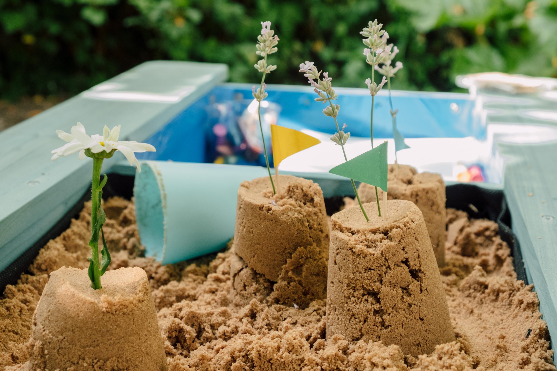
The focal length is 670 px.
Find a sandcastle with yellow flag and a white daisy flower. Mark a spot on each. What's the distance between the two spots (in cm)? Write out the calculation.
Sandcastle with yellow flag: pixel (281, 233), depth ≈ 48.6 cm
White daisy flower: pixel (98, 144), depth ≈ 38.5 cm
Difference in the image plane ≈ 12.0 cm
Depth difference = 48.6 - 38.5 = 10.1 cm
Distance = √(difference in the image plane² + depth difference²) = √(12.0² + 10.1²) = 15.7 cm
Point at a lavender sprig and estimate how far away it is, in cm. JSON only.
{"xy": [373, 59], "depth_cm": 41.8}
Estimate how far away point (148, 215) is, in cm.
65.7
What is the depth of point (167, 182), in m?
0.602
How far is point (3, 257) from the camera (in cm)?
52.1
